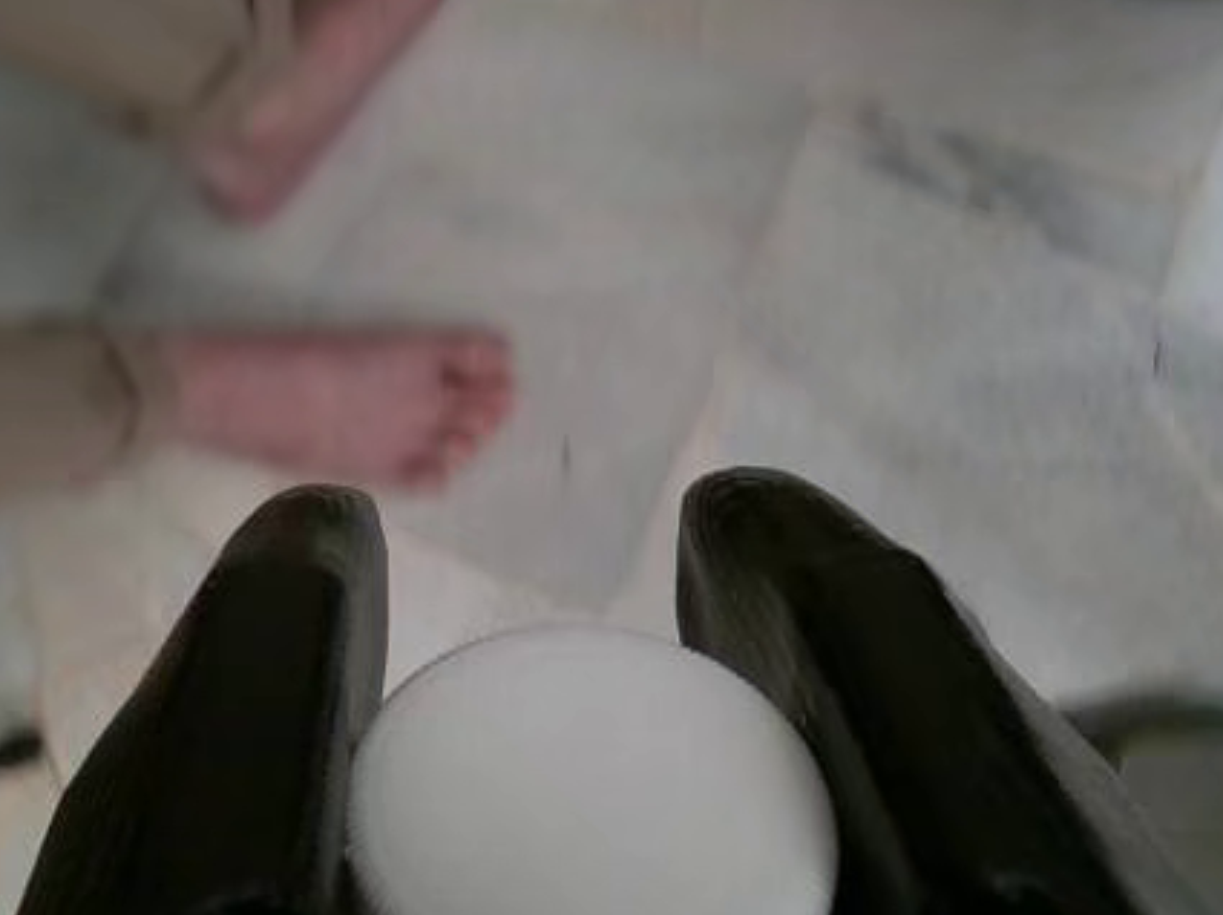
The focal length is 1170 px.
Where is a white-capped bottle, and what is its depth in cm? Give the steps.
Location: (591, 864)
Endpoints: (352, 874), (835, 874)
Size in pixels = 835 - 352 = 483 px
Actual size ≈ 2.6 cm
Depth = focal length · actual size / size in pixels = 1170 · 2.6 / 483 = 6.3 cm
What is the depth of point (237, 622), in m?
0.071
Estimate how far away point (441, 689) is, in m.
0.072
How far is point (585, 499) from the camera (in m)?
0.652
